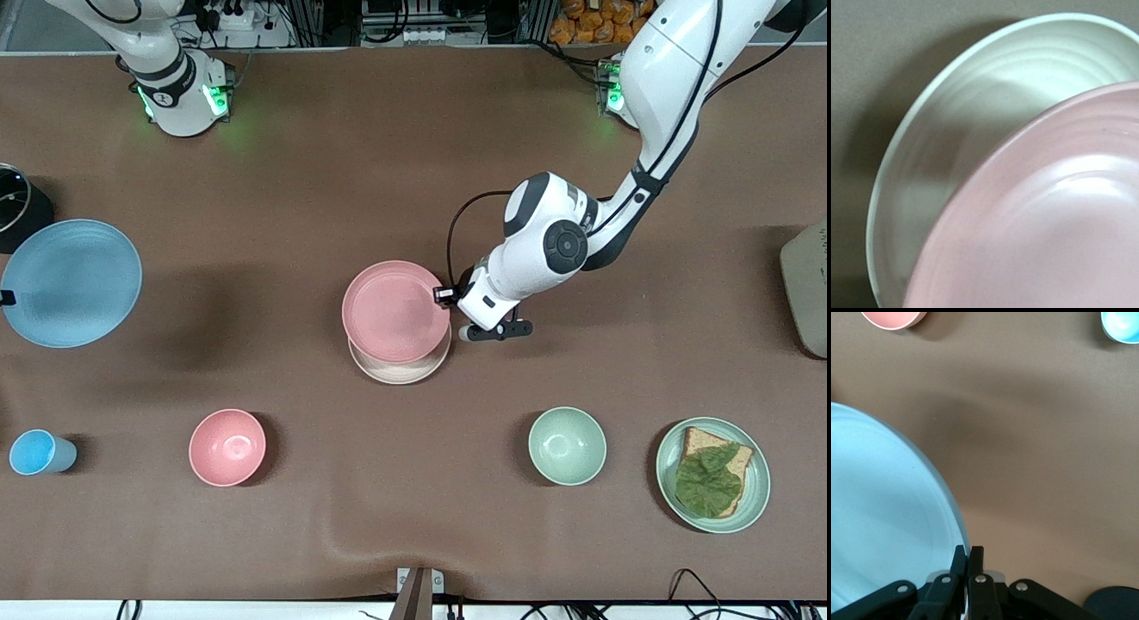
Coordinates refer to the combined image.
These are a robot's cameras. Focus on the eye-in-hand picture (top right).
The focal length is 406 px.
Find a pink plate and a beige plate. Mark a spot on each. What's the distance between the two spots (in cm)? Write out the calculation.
Pink plate: at (1090, 264), depth ≈ 19.2 cm
Beige plate: at (944, 139), depth ≈ 18.8 cm
Gap in the image plane ≈ 9.1 cm
Depth gap = 19.2 − 18.8 = 0.4 cm
Straight-line distance = √(gap in the image plane² + depth gap²) = √(9.1² + 0.4²) = 9.1 cm
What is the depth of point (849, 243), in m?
0.197
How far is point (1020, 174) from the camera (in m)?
0.159
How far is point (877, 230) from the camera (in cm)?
18.1
